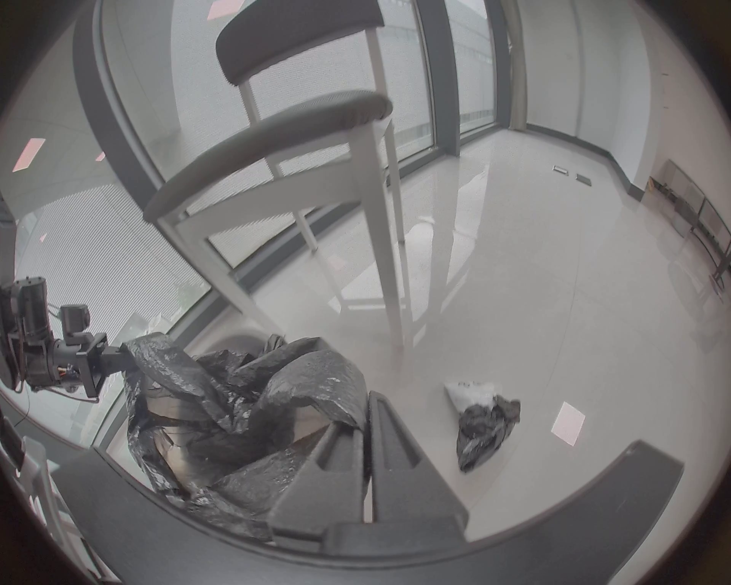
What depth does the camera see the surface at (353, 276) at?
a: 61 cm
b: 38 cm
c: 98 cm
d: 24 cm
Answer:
a
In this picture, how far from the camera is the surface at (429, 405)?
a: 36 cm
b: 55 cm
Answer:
a
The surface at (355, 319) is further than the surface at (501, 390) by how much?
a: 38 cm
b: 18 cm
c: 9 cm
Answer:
b
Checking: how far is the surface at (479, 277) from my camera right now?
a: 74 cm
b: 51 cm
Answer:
b
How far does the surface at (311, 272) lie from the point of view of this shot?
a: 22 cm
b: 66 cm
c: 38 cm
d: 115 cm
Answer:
b
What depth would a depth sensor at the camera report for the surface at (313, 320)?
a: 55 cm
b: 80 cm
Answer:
a
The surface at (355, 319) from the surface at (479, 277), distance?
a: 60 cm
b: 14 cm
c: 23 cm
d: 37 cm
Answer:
d
